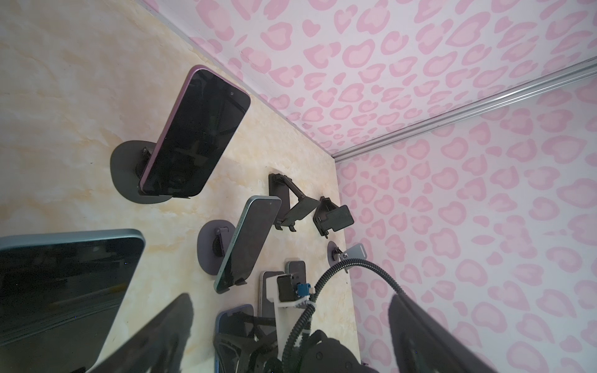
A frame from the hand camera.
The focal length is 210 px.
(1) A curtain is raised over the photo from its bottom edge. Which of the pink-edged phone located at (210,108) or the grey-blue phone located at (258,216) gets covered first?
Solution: The grey-blue phone
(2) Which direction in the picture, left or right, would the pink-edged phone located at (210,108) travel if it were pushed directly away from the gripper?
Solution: Left
